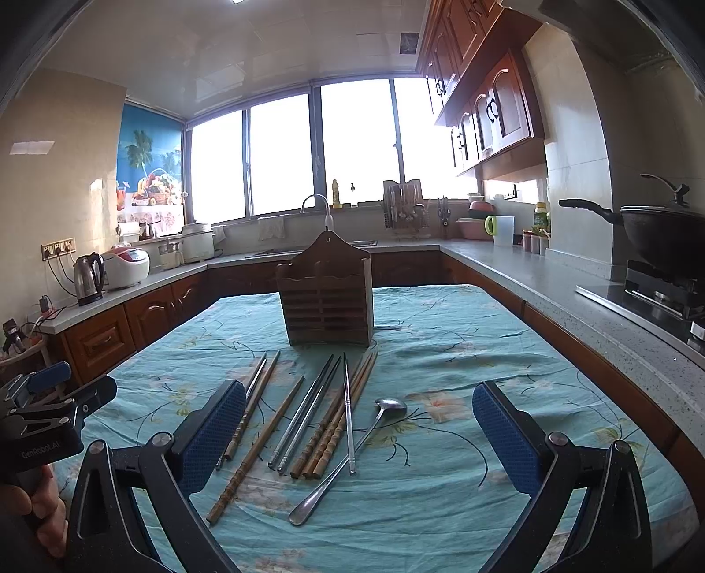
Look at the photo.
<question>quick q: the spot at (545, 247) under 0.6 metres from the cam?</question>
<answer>No</answer>
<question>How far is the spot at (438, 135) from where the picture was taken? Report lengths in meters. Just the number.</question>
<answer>1.82</answer>
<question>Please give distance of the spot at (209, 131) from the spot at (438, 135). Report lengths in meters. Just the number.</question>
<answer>2.10</answer>
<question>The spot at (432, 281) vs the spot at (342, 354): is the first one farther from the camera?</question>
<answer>Yes</answer>
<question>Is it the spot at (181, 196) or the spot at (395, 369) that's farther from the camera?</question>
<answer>spot at (181, 196)</answer>
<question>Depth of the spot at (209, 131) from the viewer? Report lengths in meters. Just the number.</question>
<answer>1.93</answer>
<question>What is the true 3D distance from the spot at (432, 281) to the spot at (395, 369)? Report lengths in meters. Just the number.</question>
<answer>1.16</answer>
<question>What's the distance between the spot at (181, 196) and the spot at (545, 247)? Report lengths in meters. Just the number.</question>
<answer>2.78</answer>
